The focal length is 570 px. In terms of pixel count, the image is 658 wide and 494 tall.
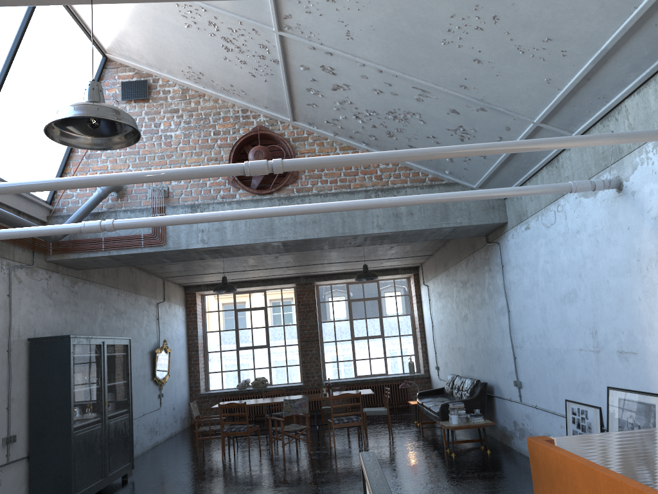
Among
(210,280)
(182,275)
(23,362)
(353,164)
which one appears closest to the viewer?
(353,164)

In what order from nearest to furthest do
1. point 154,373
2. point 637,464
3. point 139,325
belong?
point 637,464 → point 139,325 → point 154,373

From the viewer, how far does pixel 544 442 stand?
14.1 feet

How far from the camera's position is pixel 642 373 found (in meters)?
5.12

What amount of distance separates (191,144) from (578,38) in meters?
5.87

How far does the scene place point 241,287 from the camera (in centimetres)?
1653

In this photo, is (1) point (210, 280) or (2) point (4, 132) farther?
(1) point (210, 280)

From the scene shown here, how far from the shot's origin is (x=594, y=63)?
4.70m

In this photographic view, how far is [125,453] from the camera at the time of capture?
927 cm

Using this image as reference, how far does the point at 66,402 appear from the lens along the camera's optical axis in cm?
746

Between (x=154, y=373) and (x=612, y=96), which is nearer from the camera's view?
(x=612, y=96)

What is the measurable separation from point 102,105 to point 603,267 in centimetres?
485

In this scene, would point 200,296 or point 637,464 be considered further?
point 200,296

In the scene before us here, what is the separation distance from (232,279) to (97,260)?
7.29m

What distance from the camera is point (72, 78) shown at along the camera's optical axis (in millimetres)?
8238

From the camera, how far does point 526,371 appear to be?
321 inches

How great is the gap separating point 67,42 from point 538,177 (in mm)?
6579

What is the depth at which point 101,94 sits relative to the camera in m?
3.19

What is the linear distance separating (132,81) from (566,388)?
753cm

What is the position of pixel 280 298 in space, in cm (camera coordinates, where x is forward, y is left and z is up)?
(1735, 148, -156)

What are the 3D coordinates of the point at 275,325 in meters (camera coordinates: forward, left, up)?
(17.20, 1.60, -2.36)

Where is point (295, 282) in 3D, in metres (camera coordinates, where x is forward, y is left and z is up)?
(16.55, 0.98, -1.04)

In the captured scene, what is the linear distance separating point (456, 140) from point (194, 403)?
7.50 m
